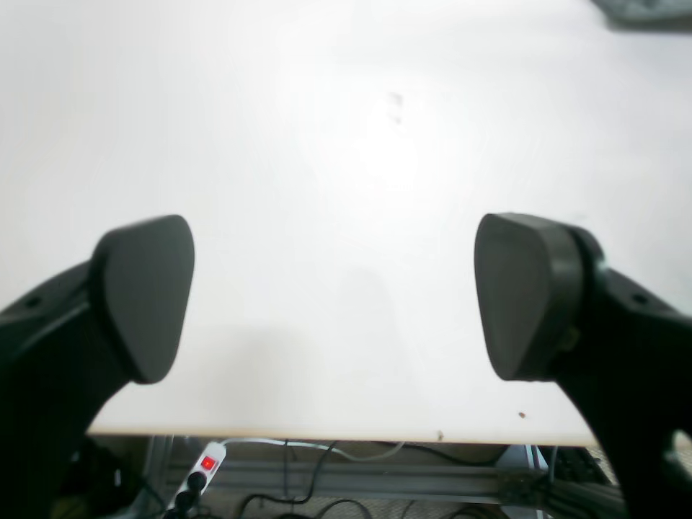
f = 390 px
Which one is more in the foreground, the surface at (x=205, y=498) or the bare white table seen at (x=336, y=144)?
The bare white table seen at (x=336, y=144).
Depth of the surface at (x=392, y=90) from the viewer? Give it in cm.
24.6 cm.
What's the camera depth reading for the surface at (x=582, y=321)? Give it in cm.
7.2 cm.
